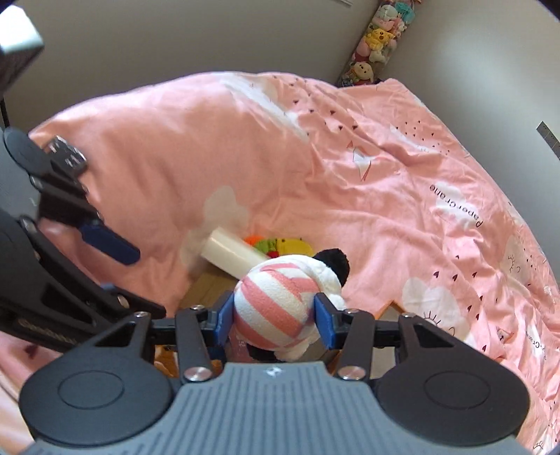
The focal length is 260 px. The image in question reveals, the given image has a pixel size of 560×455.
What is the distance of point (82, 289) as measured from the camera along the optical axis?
0.091 metres

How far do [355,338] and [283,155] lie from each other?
0.324 m

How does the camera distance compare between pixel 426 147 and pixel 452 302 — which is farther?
pixel 426 147

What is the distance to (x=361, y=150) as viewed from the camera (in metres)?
0.542

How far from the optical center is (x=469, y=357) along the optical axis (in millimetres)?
52

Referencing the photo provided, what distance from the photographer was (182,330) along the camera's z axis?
78 mm

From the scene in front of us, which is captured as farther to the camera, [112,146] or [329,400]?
[112,146]

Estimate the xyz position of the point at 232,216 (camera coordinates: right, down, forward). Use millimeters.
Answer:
(-55, -21, 324)

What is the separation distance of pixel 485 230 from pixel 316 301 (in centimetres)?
64.0

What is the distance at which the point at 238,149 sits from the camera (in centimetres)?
30.9

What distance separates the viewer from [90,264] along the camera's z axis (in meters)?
0.188

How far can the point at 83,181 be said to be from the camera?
0.612 feet

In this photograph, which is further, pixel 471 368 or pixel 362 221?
pixel 362 221

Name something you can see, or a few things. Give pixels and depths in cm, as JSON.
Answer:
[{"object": "pink-striped plush", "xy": [277, 308], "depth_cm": 12.1}]

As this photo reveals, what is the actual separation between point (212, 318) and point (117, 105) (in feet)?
0.862

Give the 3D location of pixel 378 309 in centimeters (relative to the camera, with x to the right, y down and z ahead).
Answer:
(14.2, 10.6, 33.4)

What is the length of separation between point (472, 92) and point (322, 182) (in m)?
1.665

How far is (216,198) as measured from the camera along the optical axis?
29.3cm
